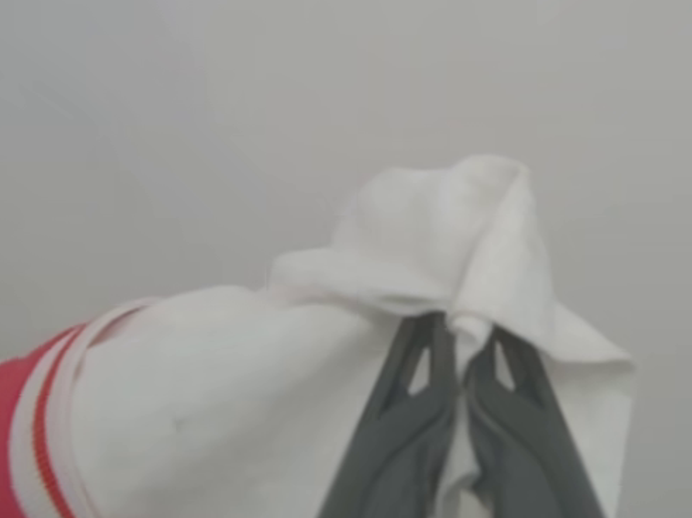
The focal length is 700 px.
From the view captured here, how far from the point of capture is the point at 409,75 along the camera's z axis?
42.9cm

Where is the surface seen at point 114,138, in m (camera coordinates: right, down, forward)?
(-0.157, -0.084, 0.500)

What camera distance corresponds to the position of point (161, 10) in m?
0.464

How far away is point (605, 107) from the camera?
399 mm

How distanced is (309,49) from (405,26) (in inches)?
2.54

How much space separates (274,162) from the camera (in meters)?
0.475

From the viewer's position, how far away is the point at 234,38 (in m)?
0.456

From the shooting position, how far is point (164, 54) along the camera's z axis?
1.549 feet

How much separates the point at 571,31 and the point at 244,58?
210mm

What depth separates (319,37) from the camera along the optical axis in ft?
1.439

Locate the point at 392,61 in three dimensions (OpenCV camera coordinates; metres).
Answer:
(0.029, -0.124, 0.429)

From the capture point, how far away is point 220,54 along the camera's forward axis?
462mm

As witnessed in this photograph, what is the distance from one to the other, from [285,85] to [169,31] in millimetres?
85

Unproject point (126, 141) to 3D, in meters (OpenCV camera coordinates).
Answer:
(-0.149, -0.081, 0.498)

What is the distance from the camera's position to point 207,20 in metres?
0.457

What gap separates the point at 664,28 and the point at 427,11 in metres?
0.142

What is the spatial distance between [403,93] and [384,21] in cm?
4.6
